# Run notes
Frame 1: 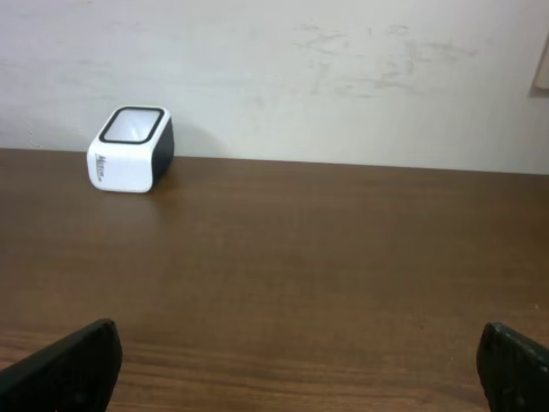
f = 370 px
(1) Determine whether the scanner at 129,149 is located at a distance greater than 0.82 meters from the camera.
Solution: no
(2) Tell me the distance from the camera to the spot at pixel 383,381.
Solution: 0.271 meters
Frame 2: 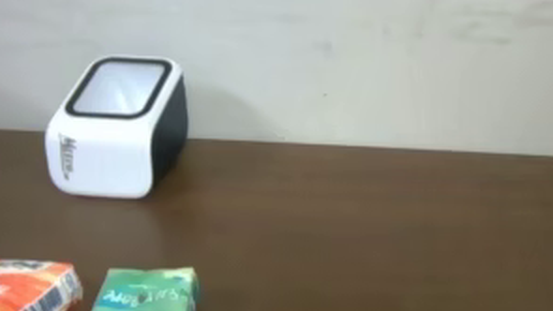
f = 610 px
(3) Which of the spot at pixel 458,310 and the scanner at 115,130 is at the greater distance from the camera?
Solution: the scanner at 115,130
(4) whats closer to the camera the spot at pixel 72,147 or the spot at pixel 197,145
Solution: the spot at pixel 72,147
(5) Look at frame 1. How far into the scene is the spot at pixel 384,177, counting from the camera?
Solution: 0.581 meters
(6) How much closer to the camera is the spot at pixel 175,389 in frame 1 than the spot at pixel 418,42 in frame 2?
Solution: 0.312 meters
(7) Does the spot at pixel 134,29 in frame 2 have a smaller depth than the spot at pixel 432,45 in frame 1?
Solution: no
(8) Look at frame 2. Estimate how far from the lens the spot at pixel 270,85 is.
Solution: 0.631 meters
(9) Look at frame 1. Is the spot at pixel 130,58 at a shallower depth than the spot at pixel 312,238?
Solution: no
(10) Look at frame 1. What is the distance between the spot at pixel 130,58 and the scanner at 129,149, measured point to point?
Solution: 0.168 meters
